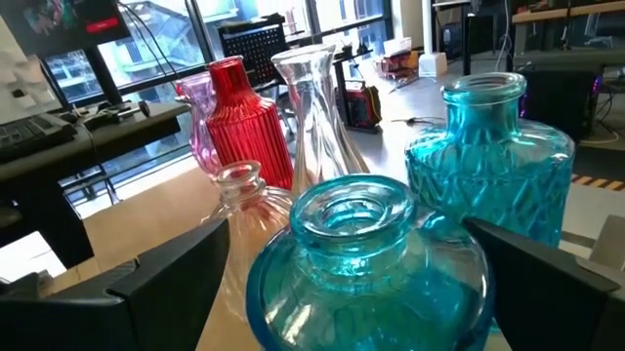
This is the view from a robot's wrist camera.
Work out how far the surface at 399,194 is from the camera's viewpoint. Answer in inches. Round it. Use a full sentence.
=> The surface at 399,194 lies at roughly 3 in from the camera.
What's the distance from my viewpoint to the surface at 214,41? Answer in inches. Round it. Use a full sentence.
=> In this image, the depth of the surface at 214,41 is roughly 132 in.
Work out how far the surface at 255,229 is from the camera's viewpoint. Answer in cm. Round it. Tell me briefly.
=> The surface at 255,229 is at a depth of 16 cm.
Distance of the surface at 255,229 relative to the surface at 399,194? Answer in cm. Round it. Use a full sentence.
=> The segment joining the surface at 399,194 and the surface at 255,229 has a length of 9 cm.
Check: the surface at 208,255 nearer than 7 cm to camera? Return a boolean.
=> False
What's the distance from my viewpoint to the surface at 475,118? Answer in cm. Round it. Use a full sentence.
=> The surface at 475,118 appears at a camera distance of 12 cm.
